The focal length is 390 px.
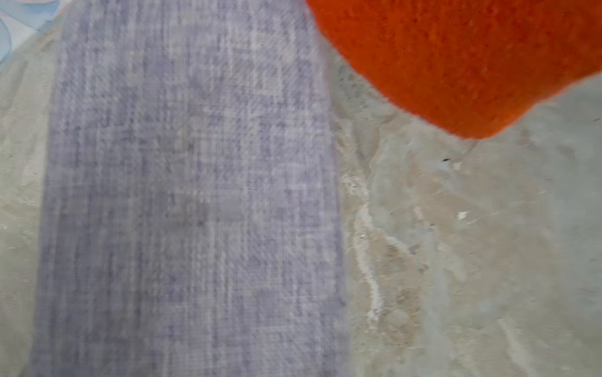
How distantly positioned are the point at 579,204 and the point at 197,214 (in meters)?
0.359

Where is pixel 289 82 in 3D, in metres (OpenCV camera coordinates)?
(-0.003, -0.020, 0.080)

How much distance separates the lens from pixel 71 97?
0.065 metres

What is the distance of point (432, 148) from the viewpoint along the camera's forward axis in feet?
1.238

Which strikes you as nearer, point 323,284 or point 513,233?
point 323,284

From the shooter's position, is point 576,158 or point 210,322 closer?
point 210,322

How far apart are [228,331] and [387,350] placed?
0.251 metres

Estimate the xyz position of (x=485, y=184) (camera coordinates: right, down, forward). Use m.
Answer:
(0.137, -0.004, 0.362)

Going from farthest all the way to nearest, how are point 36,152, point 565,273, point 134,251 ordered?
point 36,152 > point 565,273 > point 134,251

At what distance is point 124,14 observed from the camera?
0.223ft

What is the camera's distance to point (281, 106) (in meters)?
0.078

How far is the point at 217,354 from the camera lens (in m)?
0.065

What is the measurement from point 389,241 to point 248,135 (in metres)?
0.275

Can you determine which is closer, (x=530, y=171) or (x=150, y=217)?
(x=150, y=217)

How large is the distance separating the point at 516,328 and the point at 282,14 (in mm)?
291

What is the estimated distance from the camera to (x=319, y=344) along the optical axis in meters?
0.074

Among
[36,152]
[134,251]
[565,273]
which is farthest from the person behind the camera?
[36,152]

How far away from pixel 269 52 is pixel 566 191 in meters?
0.345

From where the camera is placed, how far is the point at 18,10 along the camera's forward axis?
0.450 m

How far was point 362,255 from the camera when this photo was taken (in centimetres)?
32.8

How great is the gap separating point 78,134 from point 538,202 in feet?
1.180

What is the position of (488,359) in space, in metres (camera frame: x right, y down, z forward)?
(0.114, 0.103, 0.298)

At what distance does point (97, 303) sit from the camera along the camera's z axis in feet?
0.197
